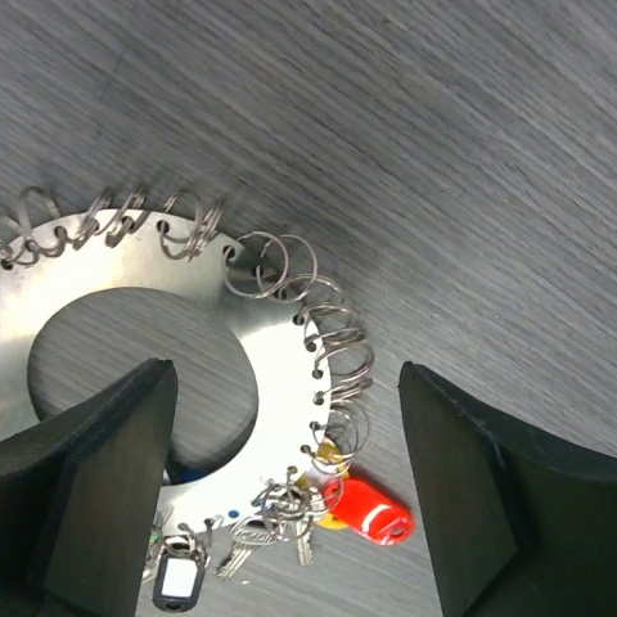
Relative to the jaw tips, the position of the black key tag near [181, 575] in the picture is lower.
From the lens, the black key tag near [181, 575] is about 9 in away.
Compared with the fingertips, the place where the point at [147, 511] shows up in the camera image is lower.
